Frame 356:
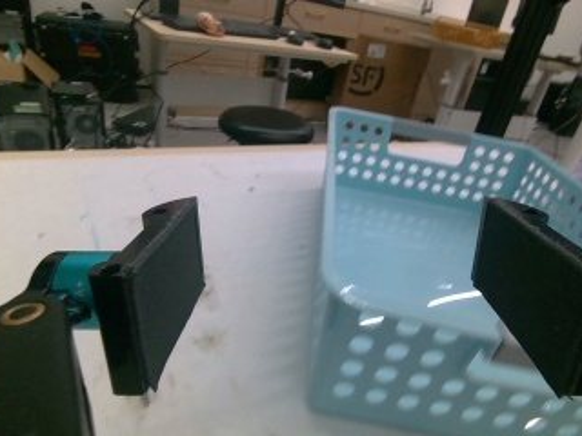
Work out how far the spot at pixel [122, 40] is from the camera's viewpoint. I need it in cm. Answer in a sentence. It's roughly 240.7 centimeters from the lens.
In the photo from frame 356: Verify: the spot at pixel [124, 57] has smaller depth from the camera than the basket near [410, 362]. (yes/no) No
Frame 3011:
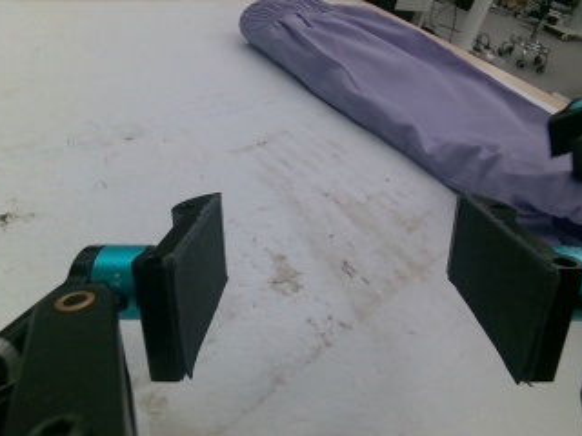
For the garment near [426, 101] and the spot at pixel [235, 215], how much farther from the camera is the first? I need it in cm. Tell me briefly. Approximately 12.7 centimeters.
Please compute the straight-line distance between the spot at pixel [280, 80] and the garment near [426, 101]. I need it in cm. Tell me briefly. approx 11.9 centimeters
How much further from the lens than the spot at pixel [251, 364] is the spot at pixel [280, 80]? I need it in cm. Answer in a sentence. My estimate is 17.5 centimeters.
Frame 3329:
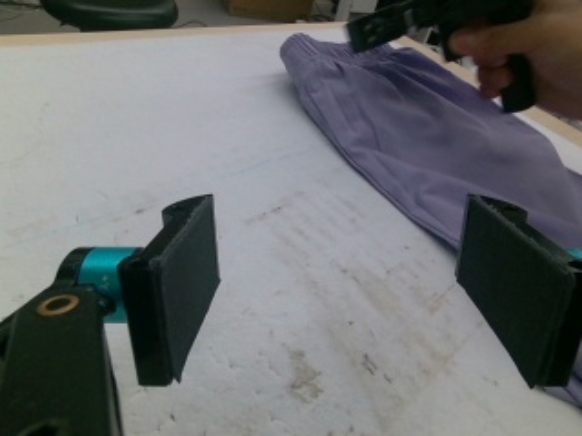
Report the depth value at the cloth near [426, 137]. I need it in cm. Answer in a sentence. That's 31.5 centimeters.
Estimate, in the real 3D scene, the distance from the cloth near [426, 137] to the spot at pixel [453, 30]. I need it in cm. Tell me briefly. Around 8.1 centimeters, point to point.
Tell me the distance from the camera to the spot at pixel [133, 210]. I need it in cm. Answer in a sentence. It's about 21.0 centimeters away.
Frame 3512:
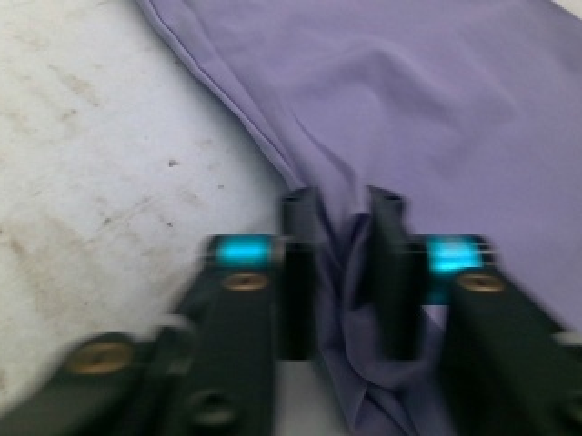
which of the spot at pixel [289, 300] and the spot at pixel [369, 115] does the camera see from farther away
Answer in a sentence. The spot at pixel [369, 115] sits farther back.
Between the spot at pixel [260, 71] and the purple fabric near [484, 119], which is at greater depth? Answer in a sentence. The purple fabric near [484, 119] sits farther back.
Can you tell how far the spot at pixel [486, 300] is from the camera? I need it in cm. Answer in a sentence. I'd estimate 6.7 centimeters.
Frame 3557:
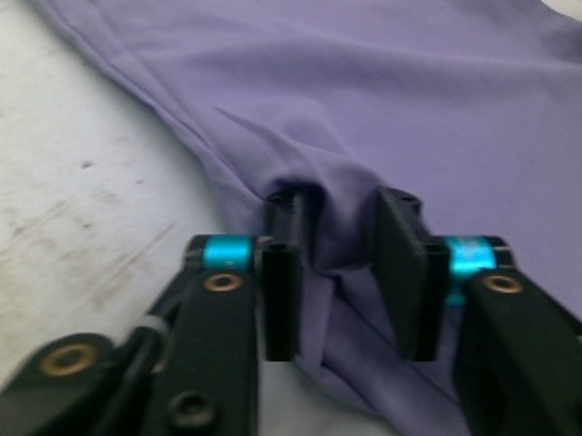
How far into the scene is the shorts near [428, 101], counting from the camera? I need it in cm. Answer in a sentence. I'd say 15.8 centimeters.
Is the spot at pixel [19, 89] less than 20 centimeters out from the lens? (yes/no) Yes
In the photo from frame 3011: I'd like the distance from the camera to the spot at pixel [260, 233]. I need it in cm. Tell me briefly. Maybe 18.7 centimeters.
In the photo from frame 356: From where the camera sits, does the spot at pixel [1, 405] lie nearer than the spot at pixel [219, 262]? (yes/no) Yes
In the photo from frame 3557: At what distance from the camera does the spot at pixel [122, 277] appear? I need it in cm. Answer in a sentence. I'd say 10.4 centimeters.
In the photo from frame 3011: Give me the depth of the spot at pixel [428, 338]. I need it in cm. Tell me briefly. 16.3 centimeters from the camera.
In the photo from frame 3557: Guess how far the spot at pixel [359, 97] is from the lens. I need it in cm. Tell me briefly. Maybe 14.8 centimeters.
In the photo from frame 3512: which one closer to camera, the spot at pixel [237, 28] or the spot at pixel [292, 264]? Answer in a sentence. The spot at pixel [292, 264] is nearer the lens.
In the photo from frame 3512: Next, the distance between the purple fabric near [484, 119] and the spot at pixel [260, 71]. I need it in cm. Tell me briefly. Roughly 9.4 centimeters in a straight line.
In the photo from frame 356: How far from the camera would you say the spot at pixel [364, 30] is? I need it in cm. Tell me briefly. About 268.9 centimeters.
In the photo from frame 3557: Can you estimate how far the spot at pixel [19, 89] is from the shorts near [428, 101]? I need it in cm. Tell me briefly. 14.7 centimeters
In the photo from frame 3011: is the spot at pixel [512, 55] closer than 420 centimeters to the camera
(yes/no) Yes
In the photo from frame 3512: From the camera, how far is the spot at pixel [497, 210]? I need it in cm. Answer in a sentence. The depth is 13.1 centimeters.
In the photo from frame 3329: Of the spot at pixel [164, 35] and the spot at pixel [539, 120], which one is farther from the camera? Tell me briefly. The spot at pixel [539, 120].
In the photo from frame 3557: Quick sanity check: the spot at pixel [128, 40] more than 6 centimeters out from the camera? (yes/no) Yes
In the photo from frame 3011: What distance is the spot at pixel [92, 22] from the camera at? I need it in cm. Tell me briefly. About 31.8 centimeters.
